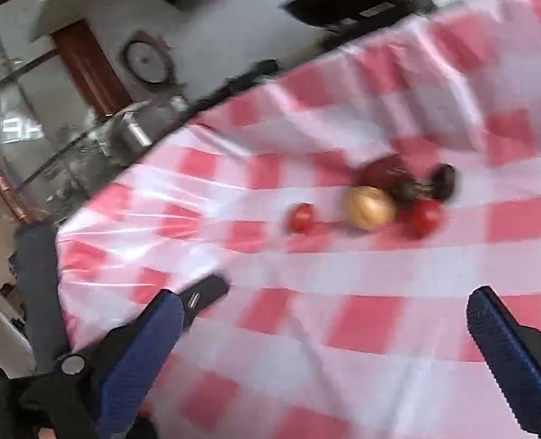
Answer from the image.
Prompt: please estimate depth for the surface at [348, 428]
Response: Somewhere near 0.197 m.

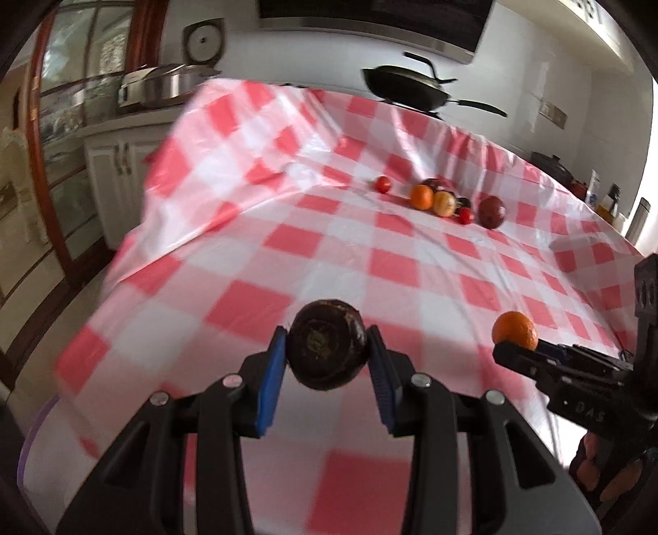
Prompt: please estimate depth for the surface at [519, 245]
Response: Somewhere near 0.418 m.

